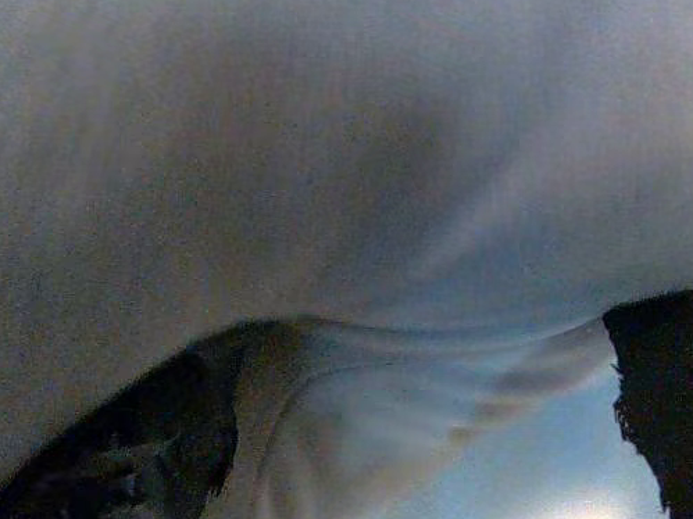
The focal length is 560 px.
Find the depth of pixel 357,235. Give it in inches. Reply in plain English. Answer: Along the camera's viewing axis, pixel 357,235 is 2.6 inches out.
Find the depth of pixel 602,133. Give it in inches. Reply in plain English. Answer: Along the camera's viewing axis, pixel 602,133 is 2.6 inches out.
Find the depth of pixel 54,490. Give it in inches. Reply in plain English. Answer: Along the camera's viewing axis, pixel 54,490 is 2.3 inches out.
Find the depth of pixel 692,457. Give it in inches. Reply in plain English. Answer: Along the camera's viewing axis, pixel 692,457 is 2.7 inches out.
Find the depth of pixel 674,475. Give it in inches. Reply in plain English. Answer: Along the camera's viewing axis, pixel 674,475 is 2.8 inches out.
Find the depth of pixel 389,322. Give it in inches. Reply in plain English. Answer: Along the camera's viewing axis, pixel 389,322 is 3.2 inches out.
